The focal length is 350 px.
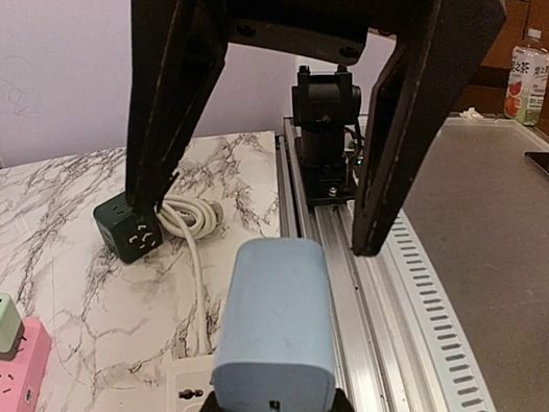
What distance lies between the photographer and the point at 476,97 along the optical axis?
5.637 ft

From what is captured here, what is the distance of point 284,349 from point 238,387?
1.5cm

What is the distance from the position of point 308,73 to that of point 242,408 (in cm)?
39.8

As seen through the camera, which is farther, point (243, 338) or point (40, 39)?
point (40, 39)

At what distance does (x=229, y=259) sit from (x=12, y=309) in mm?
223

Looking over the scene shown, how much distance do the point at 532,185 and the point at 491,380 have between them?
36.7cm

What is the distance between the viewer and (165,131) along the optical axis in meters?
0.090

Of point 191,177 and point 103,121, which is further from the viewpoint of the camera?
point 103,121

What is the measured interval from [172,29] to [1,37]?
80.2 cm

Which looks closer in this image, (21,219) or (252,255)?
(252,255)

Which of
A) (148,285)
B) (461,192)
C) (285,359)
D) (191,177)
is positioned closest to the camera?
(285,359)

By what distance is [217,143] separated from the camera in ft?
2.059

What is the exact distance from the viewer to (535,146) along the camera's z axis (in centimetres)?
56.2

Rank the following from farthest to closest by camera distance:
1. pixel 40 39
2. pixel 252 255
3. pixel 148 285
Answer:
pixel 40 39 > pixel 148 285 > pixel 252 255

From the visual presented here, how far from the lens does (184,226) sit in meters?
0.366

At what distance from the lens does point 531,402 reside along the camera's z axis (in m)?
0.197

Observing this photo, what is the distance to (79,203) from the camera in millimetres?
493

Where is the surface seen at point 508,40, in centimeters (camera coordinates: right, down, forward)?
(137.2, -99.4, 161.1)

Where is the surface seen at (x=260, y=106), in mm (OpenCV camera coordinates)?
(-28, -196, 681)

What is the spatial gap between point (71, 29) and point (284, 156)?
50.0 cm

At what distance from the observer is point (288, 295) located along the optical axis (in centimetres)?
8.1

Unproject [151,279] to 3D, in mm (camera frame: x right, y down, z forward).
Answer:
(-129, 76, 351)

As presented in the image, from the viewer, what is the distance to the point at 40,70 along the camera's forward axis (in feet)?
1.973
